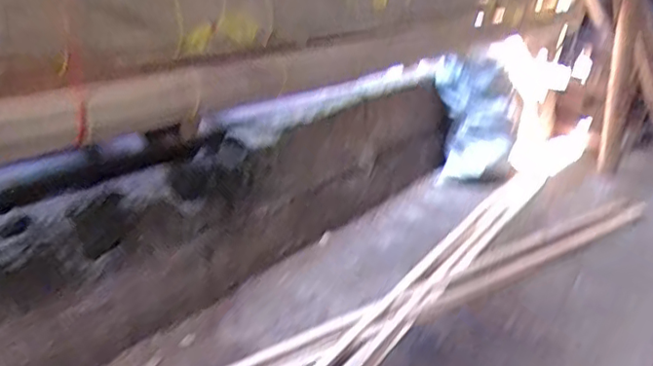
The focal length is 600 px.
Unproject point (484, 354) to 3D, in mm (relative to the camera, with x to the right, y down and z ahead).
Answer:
(293, 319, 1109)

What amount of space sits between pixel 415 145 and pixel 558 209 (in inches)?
17.61

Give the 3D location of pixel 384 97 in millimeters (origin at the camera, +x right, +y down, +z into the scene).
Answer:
(163, -240, 1687)

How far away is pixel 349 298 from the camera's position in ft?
4.279

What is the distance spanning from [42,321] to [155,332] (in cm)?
24.7

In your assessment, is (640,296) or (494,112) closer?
(640,296)

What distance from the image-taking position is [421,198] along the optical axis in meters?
1.771

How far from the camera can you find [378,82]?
1617mm

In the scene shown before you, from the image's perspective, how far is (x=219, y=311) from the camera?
3.913 ft

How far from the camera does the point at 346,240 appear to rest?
1514 millimetres

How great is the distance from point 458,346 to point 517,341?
121 mm

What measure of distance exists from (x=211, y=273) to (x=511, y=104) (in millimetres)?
1086

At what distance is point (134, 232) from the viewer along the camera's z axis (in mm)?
1093

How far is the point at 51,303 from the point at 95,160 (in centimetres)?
23.7

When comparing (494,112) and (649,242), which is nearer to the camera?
(649,242)

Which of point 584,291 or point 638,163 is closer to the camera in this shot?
point 584,291

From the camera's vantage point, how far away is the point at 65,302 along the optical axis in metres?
0.972

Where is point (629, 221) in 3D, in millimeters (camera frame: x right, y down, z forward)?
(802, 102, 1586)

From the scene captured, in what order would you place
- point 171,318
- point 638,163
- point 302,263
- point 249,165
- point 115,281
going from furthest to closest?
point 638,163 → point 302,263 → point 249,165 → point 171,318 → point 115,281

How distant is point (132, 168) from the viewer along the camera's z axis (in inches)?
41.82

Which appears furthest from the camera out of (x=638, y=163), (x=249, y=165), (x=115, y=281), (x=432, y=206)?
(x=638, y=163)

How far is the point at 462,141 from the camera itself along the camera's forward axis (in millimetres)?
1876

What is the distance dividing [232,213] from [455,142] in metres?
0.890
